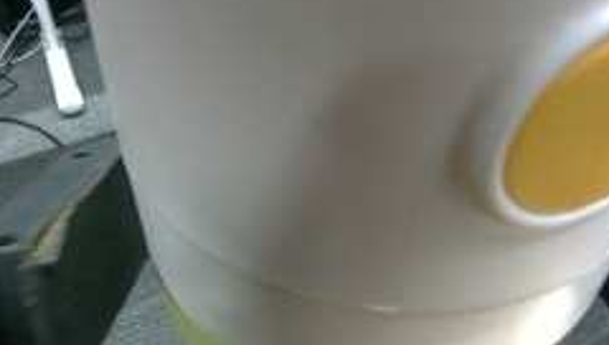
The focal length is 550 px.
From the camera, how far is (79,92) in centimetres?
186.9

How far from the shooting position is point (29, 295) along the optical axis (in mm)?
69

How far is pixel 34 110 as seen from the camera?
1.84 metres

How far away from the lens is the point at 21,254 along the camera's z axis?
0.07 meters

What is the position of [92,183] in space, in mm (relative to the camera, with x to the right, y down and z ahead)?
(-32, 2, 83)

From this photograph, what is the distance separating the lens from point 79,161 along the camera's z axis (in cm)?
9.0

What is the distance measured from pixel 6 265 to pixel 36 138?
185.6 centimetres

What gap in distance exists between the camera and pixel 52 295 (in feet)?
0.24

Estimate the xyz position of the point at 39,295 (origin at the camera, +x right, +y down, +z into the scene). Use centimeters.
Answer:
(-3.3, 1.6, 7.0)

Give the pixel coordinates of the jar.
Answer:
[384,115]

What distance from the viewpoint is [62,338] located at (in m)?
0.07

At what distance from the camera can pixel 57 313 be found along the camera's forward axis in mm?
73
